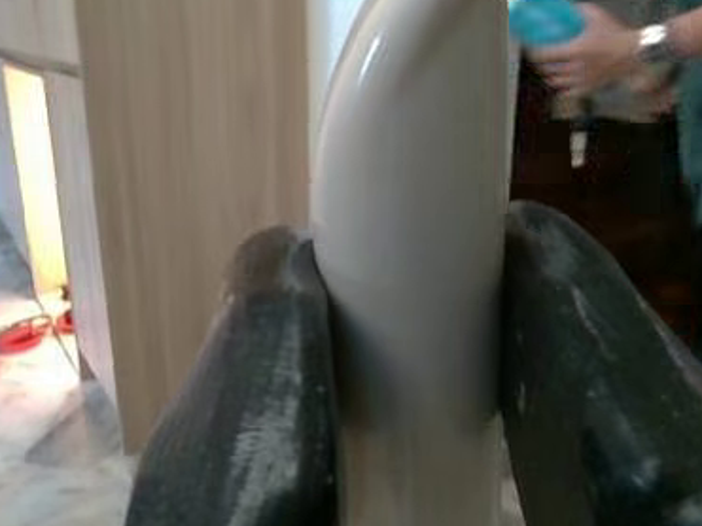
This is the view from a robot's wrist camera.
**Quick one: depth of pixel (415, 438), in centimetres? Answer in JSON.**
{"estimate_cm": 8.7}

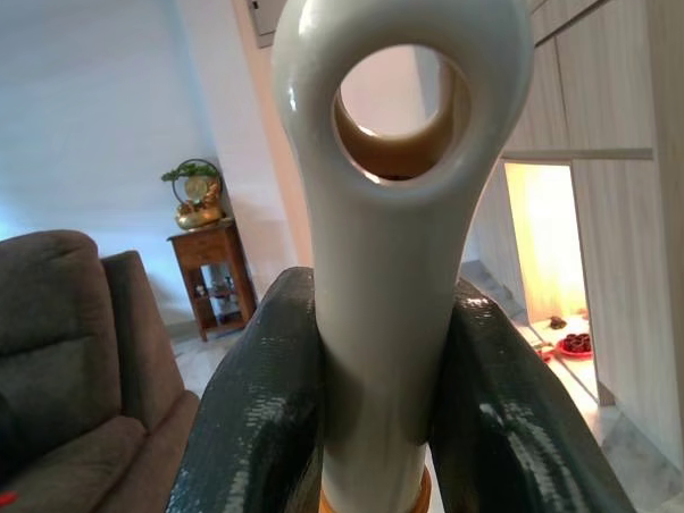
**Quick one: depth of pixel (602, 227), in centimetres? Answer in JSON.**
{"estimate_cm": 110.0}

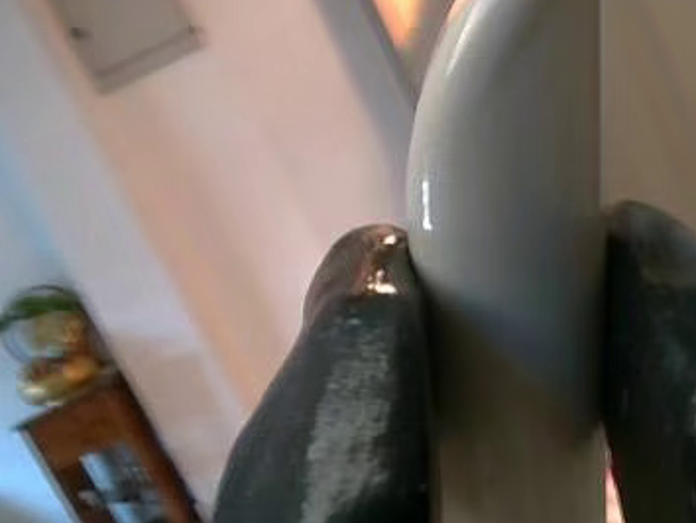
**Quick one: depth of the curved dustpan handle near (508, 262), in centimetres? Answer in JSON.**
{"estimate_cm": 7.6}

